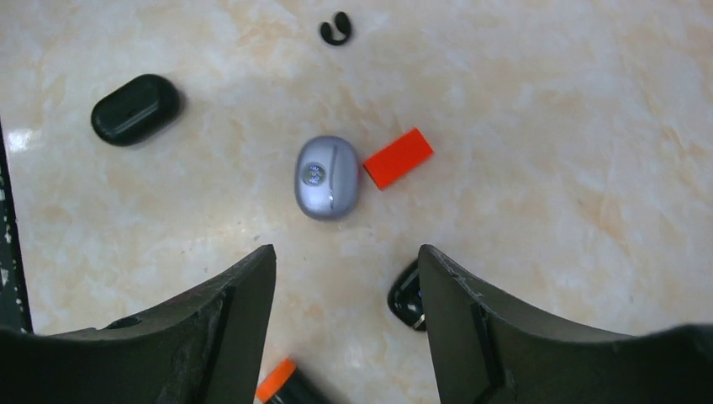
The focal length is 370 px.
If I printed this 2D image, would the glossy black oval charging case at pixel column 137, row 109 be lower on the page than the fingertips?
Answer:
No.
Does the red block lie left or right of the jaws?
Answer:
My answer: right.
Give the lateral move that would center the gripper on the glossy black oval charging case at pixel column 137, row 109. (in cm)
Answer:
Something like 15.7 cm to the left.
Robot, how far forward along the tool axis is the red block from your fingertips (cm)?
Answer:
12.2 cm or so.
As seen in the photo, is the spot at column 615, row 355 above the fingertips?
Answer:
No.
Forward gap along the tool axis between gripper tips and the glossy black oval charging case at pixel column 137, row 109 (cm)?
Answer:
Looks like 14.4 cm.
